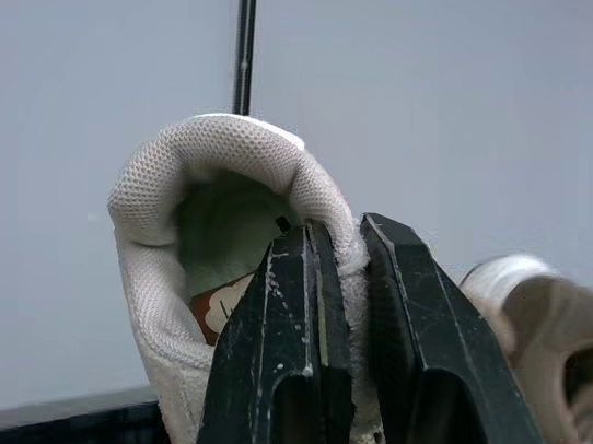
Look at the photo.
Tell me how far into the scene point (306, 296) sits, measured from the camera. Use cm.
roughly 6.7 cm

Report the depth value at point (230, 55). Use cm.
roughly 72.6 cm

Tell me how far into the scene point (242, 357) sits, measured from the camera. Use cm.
roughly 6.1 cm

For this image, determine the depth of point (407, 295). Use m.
roughly 0.067 m

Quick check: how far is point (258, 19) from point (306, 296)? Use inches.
roughly 30.5 in

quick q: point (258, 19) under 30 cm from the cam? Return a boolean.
false

